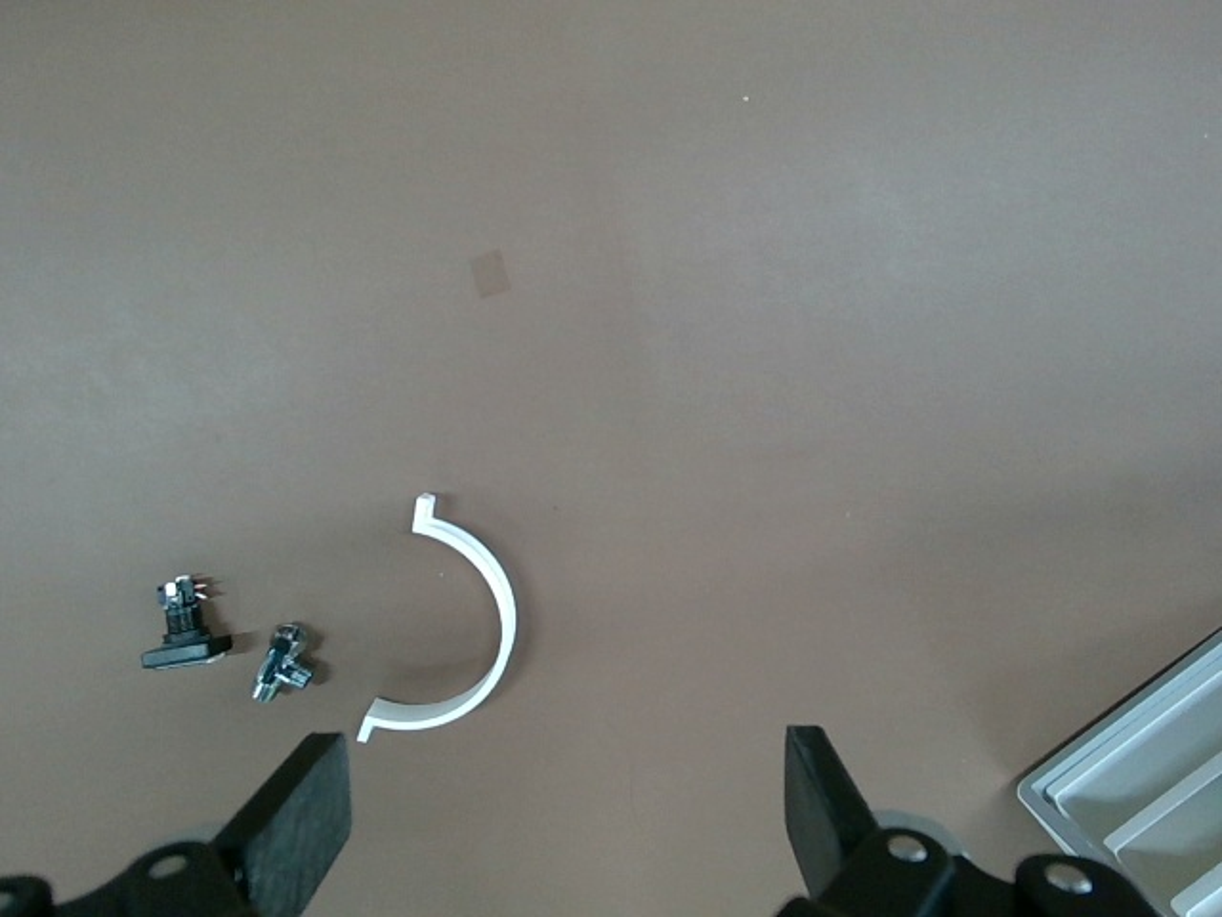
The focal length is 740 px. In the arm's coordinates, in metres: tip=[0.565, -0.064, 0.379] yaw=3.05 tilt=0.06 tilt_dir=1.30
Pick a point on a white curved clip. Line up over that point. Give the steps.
White curved clip: at (388, 715)
Spot straight below the gripper: (608, 476)
Gap right in the image ~ -0.171 m
Gap up in the image ~ -0.178 m
Image right, in the arm's axes = (cos(yaw), sin(yaw)) = (cos(3.05), sin(3.05)) = (-0.996, 0.091)
Image up, in the arm's axes = (-sin(yaw), cos(yaw)) = (-0.091, -0.996)
Move = gap right * image right + gap up * image up = -0.171 * (-0.996, 0.091) + (-0.178) * (-0.091, -0.996) = (0.187, 0.162) m
New position = tip + move = (0.565, -0.064) + (0.187, 0.162) = (0.752, 0.098) m
Distance to move = sqrt(0.187**2 + 0.162**2) = 0.247 m
Lined up to begin with (within 0.02 m)? 0.247 >= 0.02, so no
